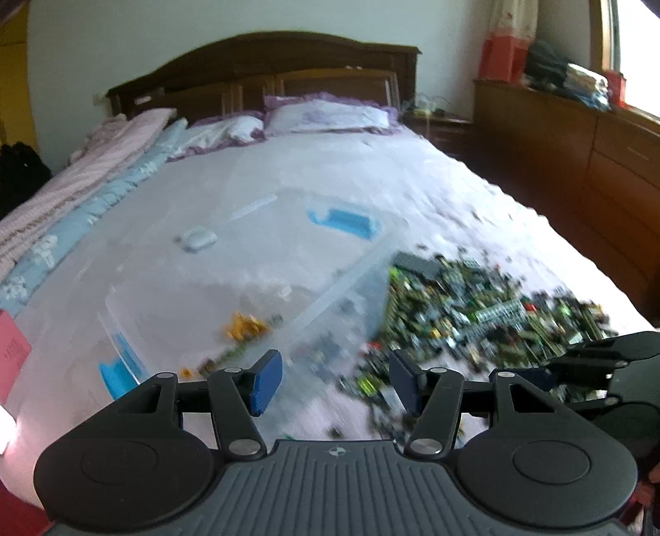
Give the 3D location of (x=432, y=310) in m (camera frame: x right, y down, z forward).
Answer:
(0.127, 0.036, 0.396)

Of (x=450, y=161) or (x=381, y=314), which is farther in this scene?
(x=450, y=161)

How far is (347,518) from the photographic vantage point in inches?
1.59

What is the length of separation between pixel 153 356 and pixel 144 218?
1.857ft

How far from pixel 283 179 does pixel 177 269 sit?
472 mm

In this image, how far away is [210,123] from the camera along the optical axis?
1537 mm

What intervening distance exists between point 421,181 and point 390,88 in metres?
1.254

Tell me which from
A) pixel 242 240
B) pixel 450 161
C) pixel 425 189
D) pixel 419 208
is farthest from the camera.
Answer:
pixel 450 161

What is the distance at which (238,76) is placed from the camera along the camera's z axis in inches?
60.90

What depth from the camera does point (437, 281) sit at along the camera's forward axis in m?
0.441

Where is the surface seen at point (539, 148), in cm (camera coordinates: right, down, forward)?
(109.4, -73.1, 129.0)

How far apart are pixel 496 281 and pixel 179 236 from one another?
64.4cm

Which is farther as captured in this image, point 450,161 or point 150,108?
point 150,108

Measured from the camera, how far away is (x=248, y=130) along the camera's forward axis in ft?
4.627

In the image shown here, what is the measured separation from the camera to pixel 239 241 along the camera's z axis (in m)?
0.584

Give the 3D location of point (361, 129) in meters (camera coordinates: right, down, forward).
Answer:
(0.126, -0.801, 1.463)

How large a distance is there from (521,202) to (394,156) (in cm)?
96.3

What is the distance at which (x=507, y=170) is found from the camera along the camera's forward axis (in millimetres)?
1585

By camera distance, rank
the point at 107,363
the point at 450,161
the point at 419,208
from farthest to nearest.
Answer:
the point at 450,161 → the point at 419,208 → the point at 107,363

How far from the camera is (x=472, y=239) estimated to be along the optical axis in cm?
57.0

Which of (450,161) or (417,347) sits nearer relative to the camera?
(417,347)

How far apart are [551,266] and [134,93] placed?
2402 mm

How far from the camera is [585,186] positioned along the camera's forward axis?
3.407ft
